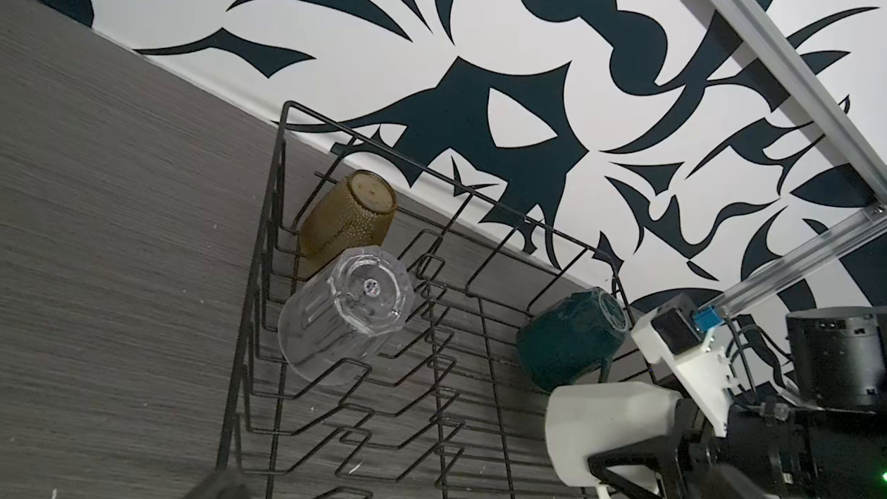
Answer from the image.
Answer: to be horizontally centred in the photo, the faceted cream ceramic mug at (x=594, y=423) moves left.
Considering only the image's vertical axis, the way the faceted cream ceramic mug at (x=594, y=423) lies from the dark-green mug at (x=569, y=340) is down.
